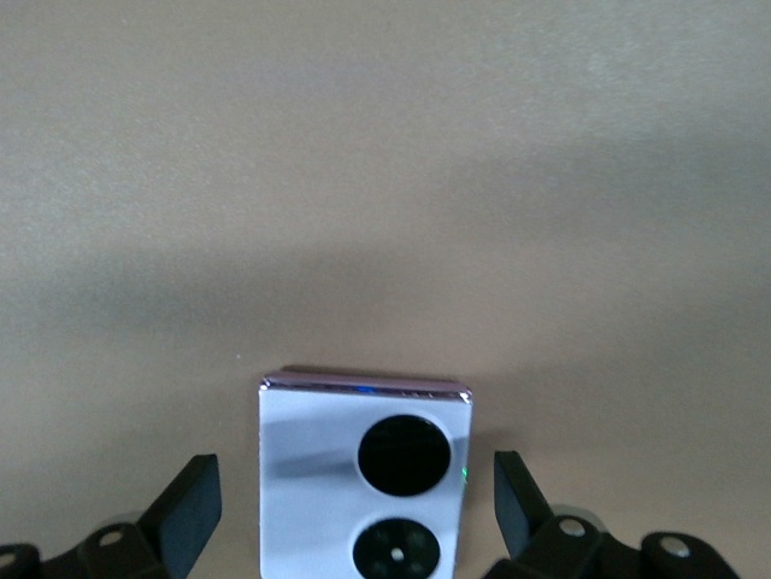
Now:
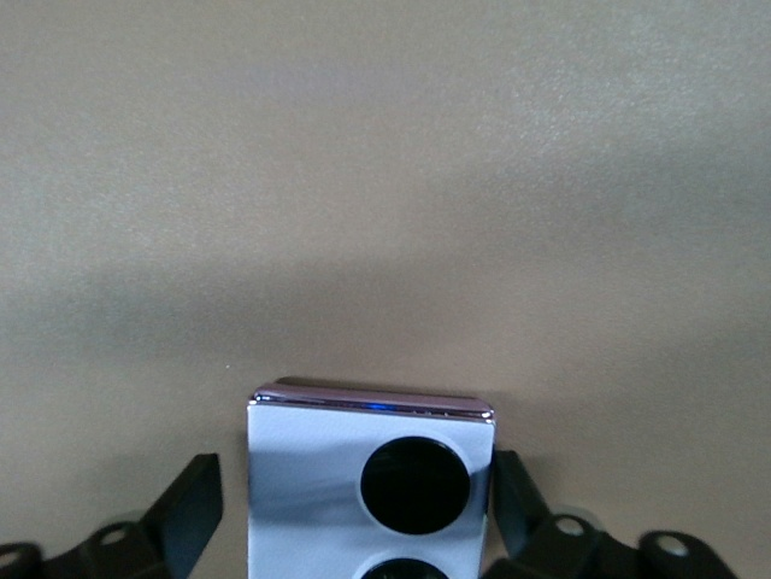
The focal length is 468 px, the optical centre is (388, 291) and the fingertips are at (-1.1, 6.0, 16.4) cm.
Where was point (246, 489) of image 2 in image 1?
[256, 463]
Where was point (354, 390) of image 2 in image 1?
[351, 375]
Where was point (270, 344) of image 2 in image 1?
[276, 335]
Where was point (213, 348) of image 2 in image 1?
[224, 339]
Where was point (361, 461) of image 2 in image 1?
[358, 436]
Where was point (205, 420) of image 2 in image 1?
[217, 403]
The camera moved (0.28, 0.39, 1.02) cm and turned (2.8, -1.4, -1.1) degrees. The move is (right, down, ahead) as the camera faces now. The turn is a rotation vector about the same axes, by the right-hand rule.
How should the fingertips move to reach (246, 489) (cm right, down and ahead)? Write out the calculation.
Same point in image 1: (256, 463)
Lens distortion: small
With the camera's turn undone = (256, 463) rotated by (-2.8, 1.4, 1.1) degrees = (262, 486)
Shift in x = 262 - 246 = 16 px
Pixels from centre = 262 - 388 = -126 px
Depth = (focal length * move right - pixels from centre * move ahead) / shift = (468 * 0.28 - (-126) * 1.02) / 16 = (131.04 - (-128.52)) / 16 = 259.56 / 16 = 16.2 cm
Right of the camera = (x - centre x) * depth / focal length = (246 - 388) * 16.2 / 468 = -4.9 cm
Down from the camera = (y - centre y) * depth / focal length = (489 - 291) * 16.2 / 468 = 6.9 cm
From the fingertips = (right, down, depth) - fingertips = (-4.9, 6.9, 16.2) - (-1.1, 6.0, 16.4) = (-3.8, 0.9, -0.2) cm
Between the fingers? maybe
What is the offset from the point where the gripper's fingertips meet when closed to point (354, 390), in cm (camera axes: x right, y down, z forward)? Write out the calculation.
Same point in image 1: (351, 375)
Lens distortion: small
With the camera's turn undone = (351, 375) rotated by (-2.8, 1.4, 1.1) degrees = (360, 398)
Shift in y = 398 - 390 = 8 px, too small to triangulate
Estimated depth ~ 14.4 cm
Right of the camera = (x - centre x) * depth / focal length = (354 - 388) * 14.4 / 468 = -1.0 cm
Down from the camera = (y - centre y) * depth / focal length = (390 - 291) * 14.4 / 468 = 3.0 cm
From the fingertips = (right, down, depth) - fingertips = (-1.0, 3.0, 14.4) - (-1.1, 6.0, 16.4) = (0.1, -3.0, -2.0) cm
Between the fingers? no
